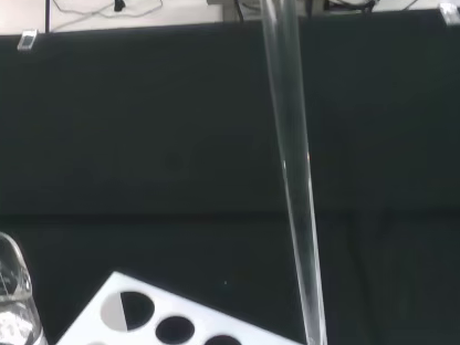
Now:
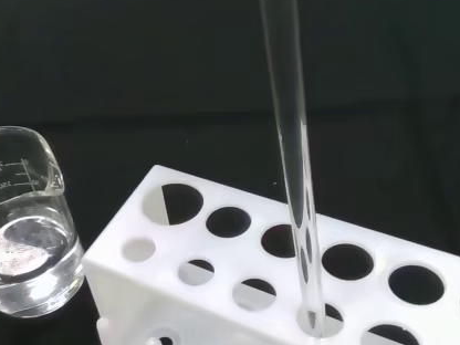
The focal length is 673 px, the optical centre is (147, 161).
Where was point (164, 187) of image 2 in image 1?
[121, 293]
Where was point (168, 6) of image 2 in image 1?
[138, 105]
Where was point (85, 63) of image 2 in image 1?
[59, 157]
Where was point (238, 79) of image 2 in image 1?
[198, 180]
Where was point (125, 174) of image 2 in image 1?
[90, 268]
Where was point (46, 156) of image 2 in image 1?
[18, 261]
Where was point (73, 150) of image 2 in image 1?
[43, 243]
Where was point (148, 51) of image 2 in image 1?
[118, 148]
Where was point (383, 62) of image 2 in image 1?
[327, 171]
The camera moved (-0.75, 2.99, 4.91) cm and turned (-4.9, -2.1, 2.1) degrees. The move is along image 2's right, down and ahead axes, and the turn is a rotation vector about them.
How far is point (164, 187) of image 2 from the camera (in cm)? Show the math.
Match in image 1: (121, 293)
Lens distortion: small
Without the rotation = (121, 293) rotated by (4.9, 2.1, -2.1) degrees = (150, 234)
Shift in y = 234 - 187 = 47 px
Pixels from centre = 234 - 161 = 73 px
Depth = (focal length * move down - pixels from centre * move ahead) / shift = (673 * 2.99 - 73 * 4.91) / 47 = (2012.27 - 358.43) / 47 = 1653.84 / 47 = 35.2 cm
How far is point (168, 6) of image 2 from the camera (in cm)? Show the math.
Match in image 1: (138, 105)
Lens distortion: small
Without the rotation = (138, 105) rotated by (4.9, 2.1, -2.1) degrees = (160, 46)
Shift in y = 46 - 6 = 40 px
Pixels from centre = 46 - 161 = -115 px
Depth = (focal length * move down - pixels from centre * move ahead) / shift = (673 * 2.99 - (-115) * 4.91) / 40 = (2012.27 - (-564.65)) / 40 = 2576.92 / 40 = 64.4 cm
